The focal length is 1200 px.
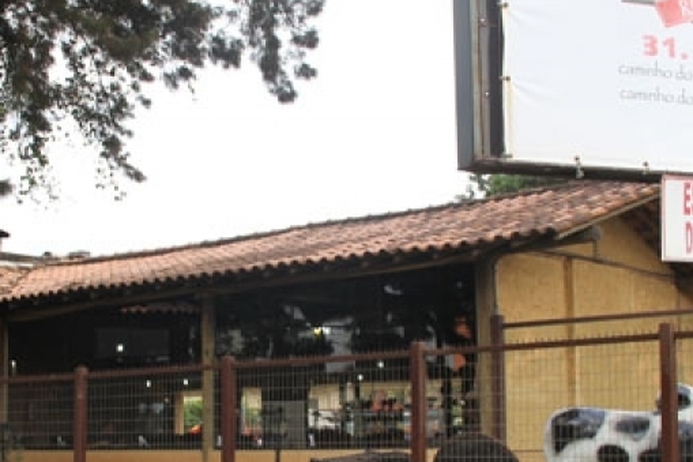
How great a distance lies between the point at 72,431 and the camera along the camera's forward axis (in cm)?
951

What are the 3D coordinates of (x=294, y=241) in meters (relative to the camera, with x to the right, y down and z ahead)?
(-0.78, 0.17, 17.97)

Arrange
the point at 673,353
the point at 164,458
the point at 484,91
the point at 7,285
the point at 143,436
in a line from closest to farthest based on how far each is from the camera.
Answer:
1. the point at 484,91
2. the point at 673,353
3. the point at 143,436
4. the point at 164,458
5. the point at 7,285

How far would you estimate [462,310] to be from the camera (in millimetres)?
14644

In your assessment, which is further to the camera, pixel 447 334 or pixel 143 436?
pixel 447 334

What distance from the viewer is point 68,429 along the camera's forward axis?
10.9m

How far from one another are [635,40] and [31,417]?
8226 mm

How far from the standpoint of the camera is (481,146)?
12.0ft

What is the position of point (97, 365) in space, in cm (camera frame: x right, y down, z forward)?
(-393, 212, 1860)

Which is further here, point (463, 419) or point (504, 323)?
point (504, 323)

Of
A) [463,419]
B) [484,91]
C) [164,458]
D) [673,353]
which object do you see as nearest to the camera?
[484,91]

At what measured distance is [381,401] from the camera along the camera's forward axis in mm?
9190

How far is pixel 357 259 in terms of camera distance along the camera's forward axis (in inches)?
575

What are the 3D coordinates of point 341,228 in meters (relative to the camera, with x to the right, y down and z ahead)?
(-0.10, -0.03, 18.59)

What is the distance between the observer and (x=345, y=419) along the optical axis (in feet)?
32.2

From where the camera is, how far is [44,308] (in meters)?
19.0

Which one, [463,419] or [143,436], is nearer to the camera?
[463,419]

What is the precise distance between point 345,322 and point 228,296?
2074 mm

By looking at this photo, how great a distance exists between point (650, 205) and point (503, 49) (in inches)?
496

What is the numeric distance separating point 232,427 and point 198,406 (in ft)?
17.2

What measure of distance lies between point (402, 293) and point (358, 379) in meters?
5.87

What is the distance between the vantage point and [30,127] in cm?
1449

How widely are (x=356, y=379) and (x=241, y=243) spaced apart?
1059cm
